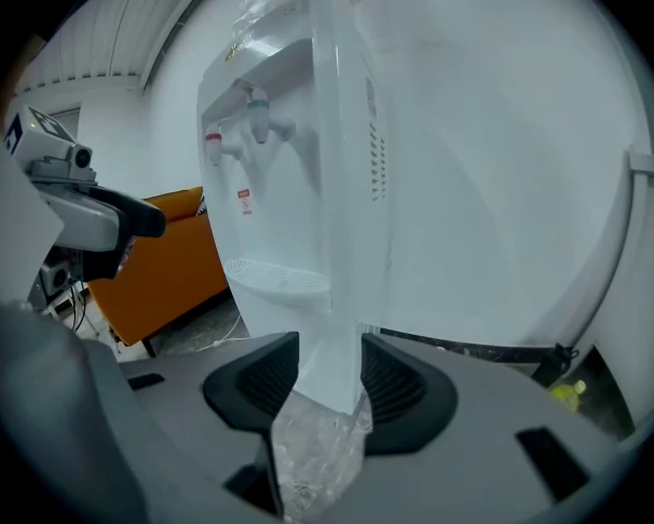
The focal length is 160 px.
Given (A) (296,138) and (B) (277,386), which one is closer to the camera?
(B) (277,386)

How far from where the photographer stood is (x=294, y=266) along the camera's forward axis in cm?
24.9

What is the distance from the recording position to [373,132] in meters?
0.208

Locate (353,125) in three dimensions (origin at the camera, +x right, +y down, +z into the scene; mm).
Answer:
(27, -140, 137)

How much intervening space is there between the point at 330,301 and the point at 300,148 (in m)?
0.194

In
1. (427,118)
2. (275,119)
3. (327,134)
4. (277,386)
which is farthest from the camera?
(427,118)

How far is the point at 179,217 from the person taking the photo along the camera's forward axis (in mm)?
569

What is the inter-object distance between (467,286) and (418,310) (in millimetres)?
166

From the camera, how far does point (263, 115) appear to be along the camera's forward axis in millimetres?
130

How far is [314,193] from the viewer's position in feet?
0.614

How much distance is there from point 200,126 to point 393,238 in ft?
1.647

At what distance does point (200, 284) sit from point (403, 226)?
0.865 m

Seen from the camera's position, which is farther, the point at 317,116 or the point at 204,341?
the point at 204,341

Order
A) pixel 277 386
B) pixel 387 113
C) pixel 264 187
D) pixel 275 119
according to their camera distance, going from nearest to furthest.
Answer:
pixel 277 386 < pixel 275 119 < pixel 264 187 < pixel 387 113

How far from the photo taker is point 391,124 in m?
0.304

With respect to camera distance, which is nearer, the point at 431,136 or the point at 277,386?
the point at 277,386

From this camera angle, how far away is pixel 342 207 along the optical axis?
0.487 feet

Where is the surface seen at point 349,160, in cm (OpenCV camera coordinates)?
(2.1, -9.5, 13.7)

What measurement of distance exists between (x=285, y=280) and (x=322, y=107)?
20.8 cm

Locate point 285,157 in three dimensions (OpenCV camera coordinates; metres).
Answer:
(-0.054, -0.136, 0.187)

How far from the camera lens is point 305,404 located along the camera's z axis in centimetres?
40.0

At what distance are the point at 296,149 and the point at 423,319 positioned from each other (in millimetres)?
561

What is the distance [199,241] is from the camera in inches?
25.01
